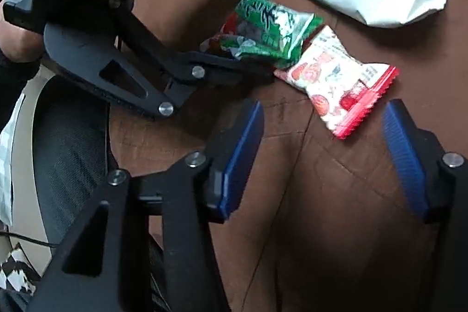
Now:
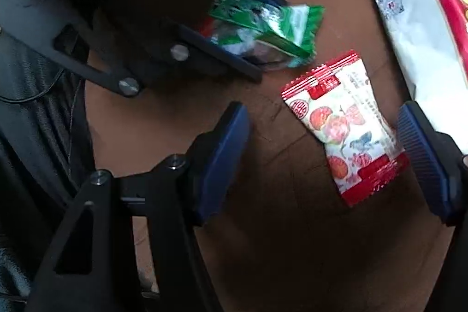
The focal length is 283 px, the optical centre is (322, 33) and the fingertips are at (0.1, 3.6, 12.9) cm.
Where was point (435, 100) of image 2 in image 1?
[376, 7]
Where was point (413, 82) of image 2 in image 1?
[356, 10]
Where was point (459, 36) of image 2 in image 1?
out of view
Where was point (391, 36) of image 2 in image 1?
[325, 1]
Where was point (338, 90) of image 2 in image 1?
[311, 48]
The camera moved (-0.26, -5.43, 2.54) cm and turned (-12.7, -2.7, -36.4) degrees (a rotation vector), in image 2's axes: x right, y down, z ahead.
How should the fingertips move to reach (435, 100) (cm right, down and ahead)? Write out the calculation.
Same point in image 1: (376, 7)
Lens distortion: noticeable, but triangulation still works here
Without the rotation = (376, 7) rotated by (12.7, 2.7, 36.4) degrees = (416, -11)
Parallax in y = -11 - 100 = -111 px
Pixels from centre = -11 - 33 = -44 px
Depth = (focal length * move down - pixels from centre * move ahead) / parallax = (283 * (-5.43) - (-44) * 2.54) / (-111) = (-1536.69 - (-111.76)) / (-111) = -1424.93 / (-111) = 12.8 cm
Right of the camera ~ 5.6 cm
Down from the camera ~ 3.3 cm
Offset = (right, down, depth) - fingertips = (5.6, 3.3, 12.8) - (0.1, 3.6, 12.9) = (5.5, -0.3, -0.1) cm
Between the fingers? no
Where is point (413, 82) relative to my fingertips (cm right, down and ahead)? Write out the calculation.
Same point in image 1: (356, 10)
Lens distortion: small
Without the rotation = (356, 10) rotated by (12.7, 2.7, 36.4) degrees = (397, -21)
Parallax in y = -21 - 82 = -103 px
Pixels from centre = -21 - 33 = -54 px
Depth = (focal length * move down - pixels from centre * move ahead) / parallax = (283 * (-5.43) - (-54) * 2.54) / (-103) = (-1536.69 - (-137.16)) / (-103) = -1399.53 / (-103) = 13.6 cm
Right of the camera ~ 4.6 cm
Down from the camera ~ 2.5 cm
Offset = (right, down, depth) - fingertips = (4.6, 2.5, 13.6) - (0.1, 3.6, 12.9) = (4.5, -1.1, 0.7) cm
Between the fingers? maybe
